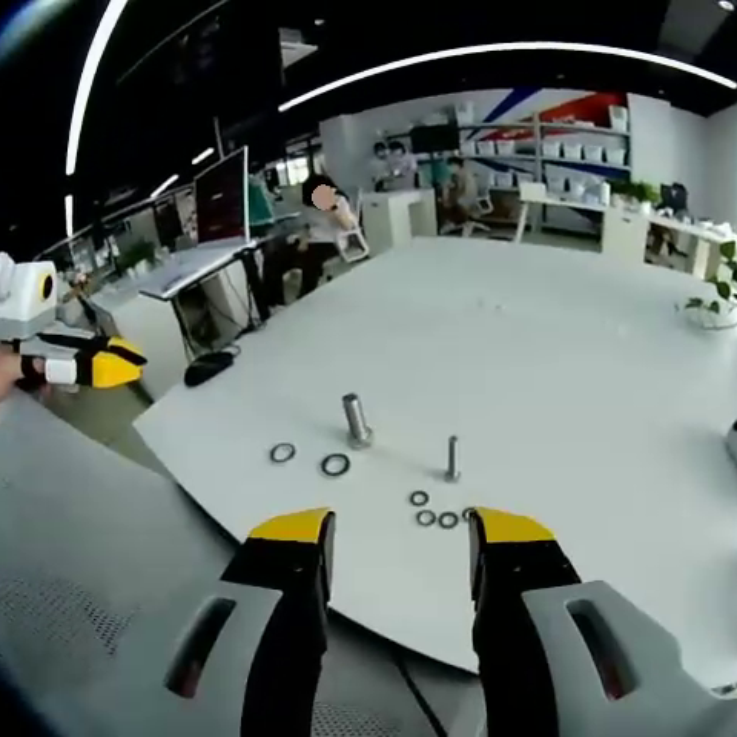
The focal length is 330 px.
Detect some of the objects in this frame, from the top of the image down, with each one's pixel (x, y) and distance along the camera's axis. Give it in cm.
1. black computer monitor: [436, 138], 323.1 cm
2. black computer monitor: [220, 192], 68.1 cm
3. green potted plant: [624, 194], 217.1 cm
4. white cabinet: [625, 234], 201.5 cm
5. black computer mouse: [204, 367], 54.8 cm
6. large metal bolt: [360, 433], 36.1 cm
7. metal washer ring: [283, 452], 37.7 cm

